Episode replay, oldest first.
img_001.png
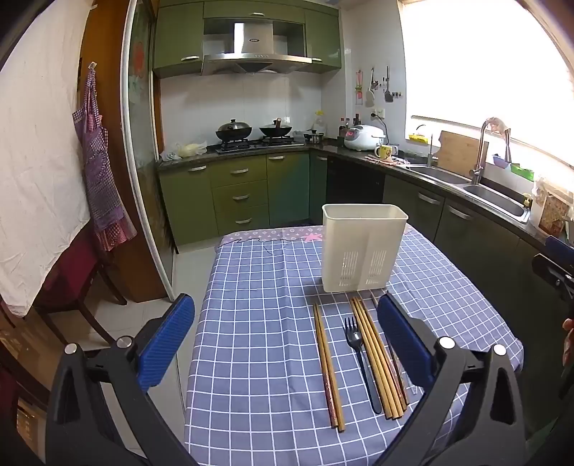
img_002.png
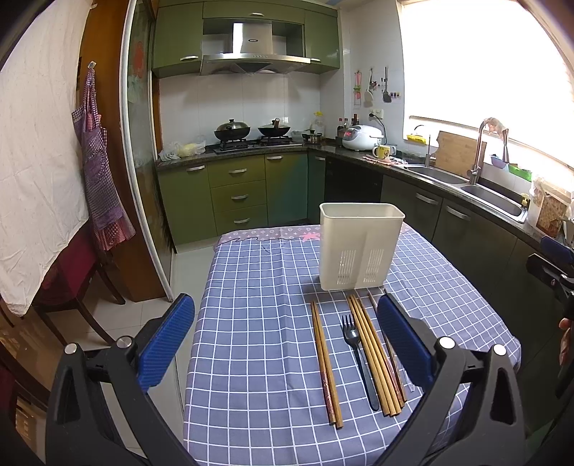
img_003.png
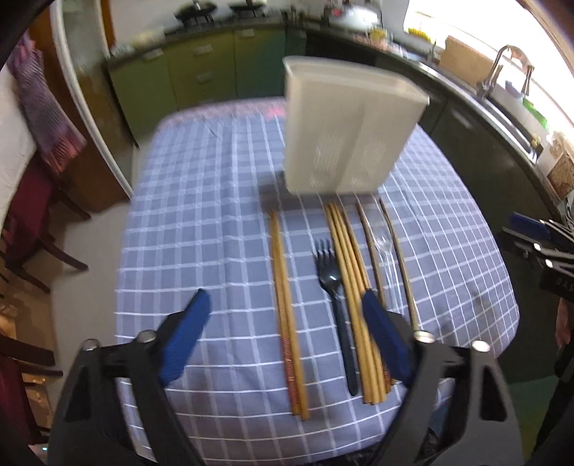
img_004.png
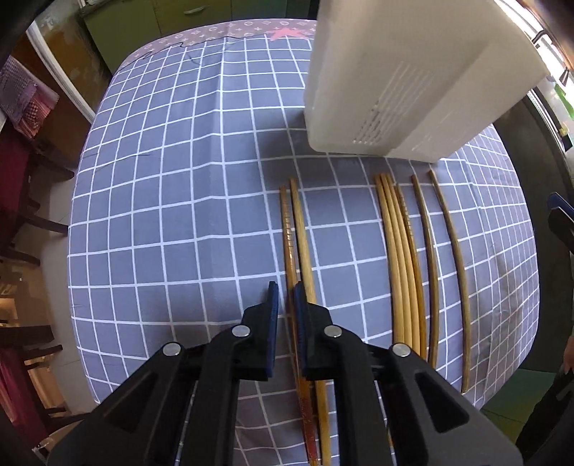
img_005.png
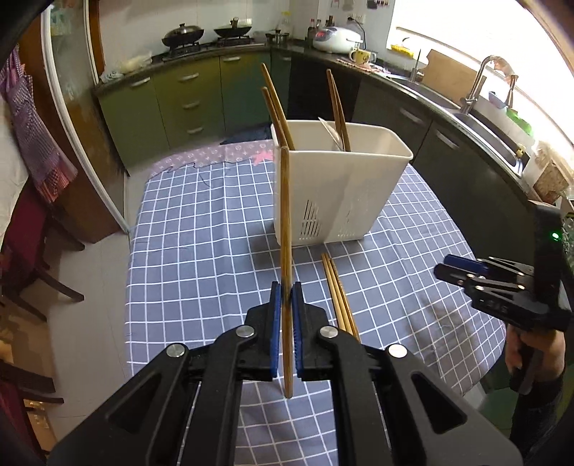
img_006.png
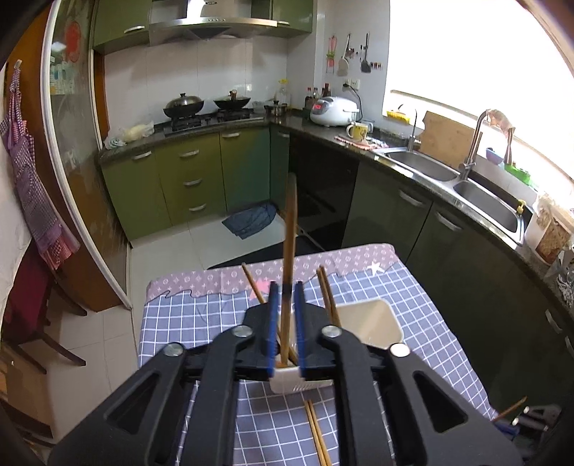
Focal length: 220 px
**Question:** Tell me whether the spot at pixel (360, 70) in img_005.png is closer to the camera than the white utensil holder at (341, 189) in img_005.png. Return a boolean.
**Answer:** False

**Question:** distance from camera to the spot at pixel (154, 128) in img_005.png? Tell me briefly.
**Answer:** 49 inches.

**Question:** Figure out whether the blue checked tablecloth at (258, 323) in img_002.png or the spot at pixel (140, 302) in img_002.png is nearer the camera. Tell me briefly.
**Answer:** Looks like the blue checked tablecloth at (258, 323) in img_002.png.

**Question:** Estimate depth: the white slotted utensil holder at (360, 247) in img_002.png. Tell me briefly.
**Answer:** Around 14 inches.

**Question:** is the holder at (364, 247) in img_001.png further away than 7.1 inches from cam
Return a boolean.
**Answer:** True

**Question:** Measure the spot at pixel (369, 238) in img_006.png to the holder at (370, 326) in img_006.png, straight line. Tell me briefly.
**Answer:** ~35 inches

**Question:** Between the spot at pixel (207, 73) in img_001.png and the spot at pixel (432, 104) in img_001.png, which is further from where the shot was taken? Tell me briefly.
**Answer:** The spot at pixel (207, 73) in img_001.png is further.

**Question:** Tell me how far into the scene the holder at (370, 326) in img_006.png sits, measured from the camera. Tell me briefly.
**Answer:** Roughly 9 inches from the viewpoint.

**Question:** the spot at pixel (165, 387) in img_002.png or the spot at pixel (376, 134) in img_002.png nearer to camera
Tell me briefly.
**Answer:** Closer: the spot at pixel (165, 387) in img_002.png

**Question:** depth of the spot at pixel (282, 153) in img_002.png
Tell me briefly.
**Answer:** 69 inches or so.

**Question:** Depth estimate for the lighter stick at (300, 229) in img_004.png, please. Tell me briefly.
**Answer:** 6 inches from the camera.

